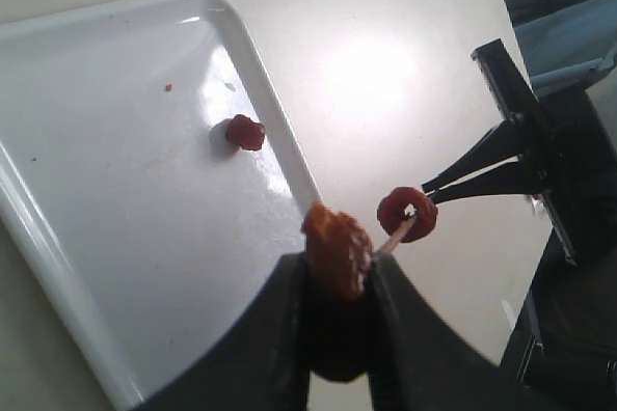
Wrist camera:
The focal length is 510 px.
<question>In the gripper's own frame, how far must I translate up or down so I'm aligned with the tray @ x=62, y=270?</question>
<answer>Down: 2.6 inches.</answer>
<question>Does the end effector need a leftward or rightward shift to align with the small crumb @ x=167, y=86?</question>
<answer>Left.</answer>
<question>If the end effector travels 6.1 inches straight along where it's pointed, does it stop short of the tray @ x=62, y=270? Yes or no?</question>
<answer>No.</answer>
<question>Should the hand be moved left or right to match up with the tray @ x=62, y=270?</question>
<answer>Left.</answer>
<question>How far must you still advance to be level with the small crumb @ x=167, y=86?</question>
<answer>8.1 inches.</answer>
